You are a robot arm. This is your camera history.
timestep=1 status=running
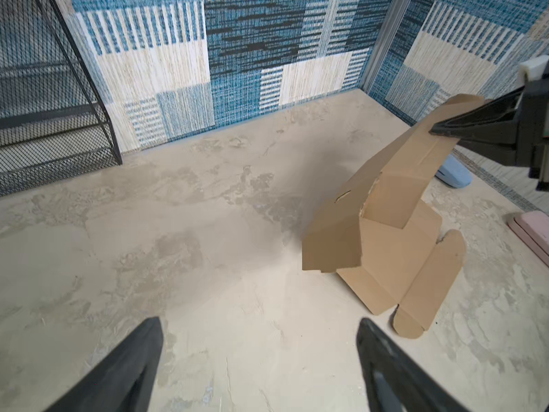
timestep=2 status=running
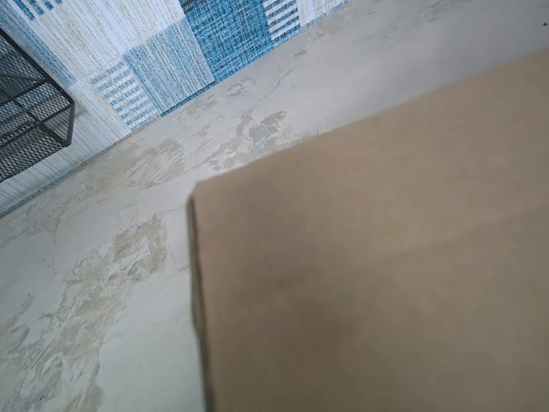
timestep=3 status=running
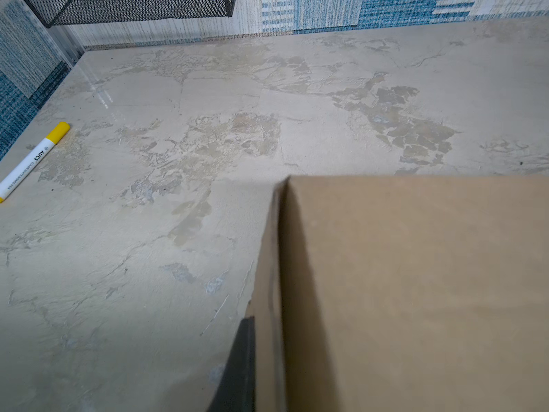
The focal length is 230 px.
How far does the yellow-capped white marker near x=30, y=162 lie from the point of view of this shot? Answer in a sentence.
The depth is 0.299 m.
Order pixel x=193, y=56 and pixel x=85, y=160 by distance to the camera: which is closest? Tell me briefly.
Pixel x=85, y=160, by the look of it.
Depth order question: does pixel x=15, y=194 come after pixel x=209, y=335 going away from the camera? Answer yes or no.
Yes
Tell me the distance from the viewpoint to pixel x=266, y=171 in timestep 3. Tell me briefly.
0.295 m from the camera.
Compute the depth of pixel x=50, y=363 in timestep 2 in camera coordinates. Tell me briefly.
0.215 m, roughly.
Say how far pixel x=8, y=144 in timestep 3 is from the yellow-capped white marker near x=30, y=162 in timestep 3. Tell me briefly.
About 0.166 m apart.
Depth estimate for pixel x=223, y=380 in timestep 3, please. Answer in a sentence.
I'd estimate 0.065 m.
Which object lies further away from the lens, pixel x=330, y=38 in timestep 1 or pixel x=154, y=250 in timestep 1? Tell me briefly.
Looks like pixel x=330, y=38 in timestep 1.
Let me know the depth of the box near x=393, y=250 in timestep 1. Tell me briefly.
Roughly 0.429 m.
